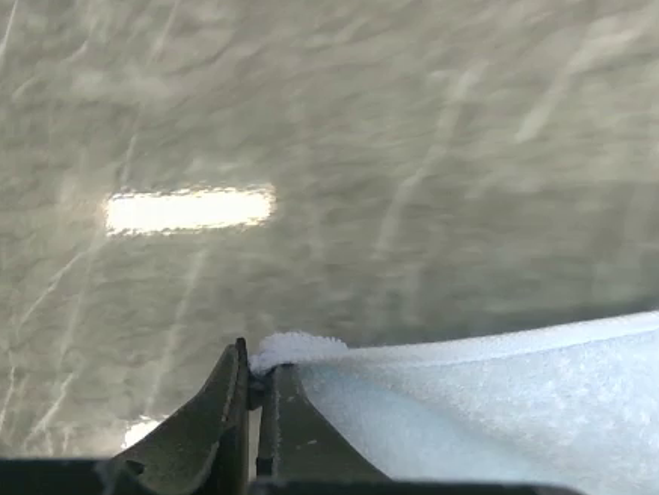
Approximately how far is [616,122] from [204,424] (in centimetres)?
32.7

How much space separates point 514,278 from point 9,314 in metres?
0.271

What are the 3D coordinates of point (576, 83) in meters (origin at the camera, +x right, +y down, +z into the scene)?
(0.136, -0.090, 0.343)

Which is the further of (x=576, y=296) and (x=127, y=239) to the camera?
(x=576, y=296)

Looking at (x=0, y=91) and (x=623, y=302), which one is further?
(x=623, y=302)

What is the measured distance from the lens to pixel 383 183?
0.323 m

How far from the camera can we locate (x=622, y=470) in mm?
333

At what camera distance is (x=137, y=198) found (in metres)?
0.301

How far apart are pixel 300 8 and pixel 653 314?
260 millimetres

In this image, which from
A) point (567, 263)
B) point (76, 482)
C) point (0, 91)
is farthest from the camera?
point (567, 263)

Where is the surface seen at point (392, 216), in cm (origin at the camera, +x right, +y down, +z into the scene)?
(3.3, -1.6, 32.4)

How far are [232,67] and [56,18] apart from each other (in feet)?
0.300

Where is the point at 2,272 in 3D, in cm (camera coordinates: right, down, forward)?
(-16.7, 1.2, 28.8)

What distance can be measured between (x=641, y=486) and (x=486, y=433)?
108 millimetres

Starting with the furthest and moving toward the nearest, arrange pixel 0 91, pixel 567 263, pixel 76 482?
pixel 567 263
pixel 0 91
pixel 76 482

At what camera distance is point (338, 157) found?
0.319 m

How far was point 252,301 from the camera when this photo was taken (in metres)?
0.310

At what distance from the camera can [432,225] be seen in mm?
327

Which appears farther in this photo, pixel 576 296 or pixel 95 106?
pixel 576 296

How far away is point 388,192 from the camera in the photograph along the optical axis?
32.4 cm

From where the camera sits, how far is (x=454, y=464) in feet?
0.942

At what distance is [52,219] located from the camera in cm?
29.3

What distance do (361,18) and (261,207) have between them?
113mm
